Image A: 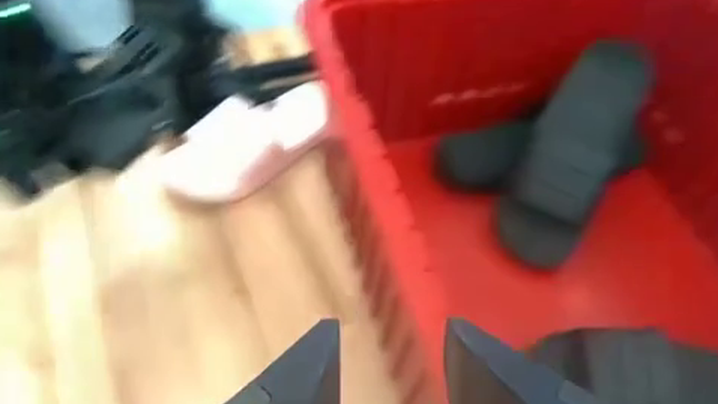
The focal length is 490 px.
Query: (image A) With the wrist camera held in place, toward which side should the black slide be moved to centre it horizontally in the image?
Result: Left
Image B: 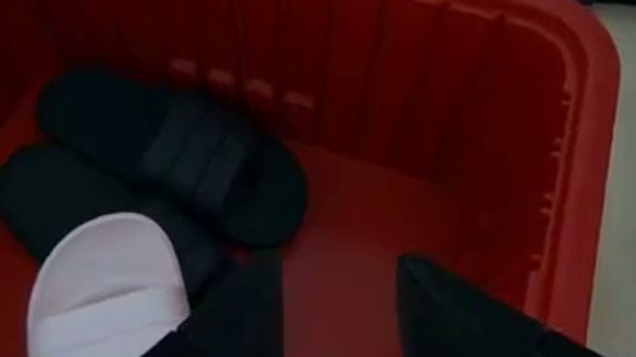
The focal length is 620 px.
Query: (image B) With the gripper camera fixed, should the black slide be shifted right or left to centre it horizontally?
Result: Right
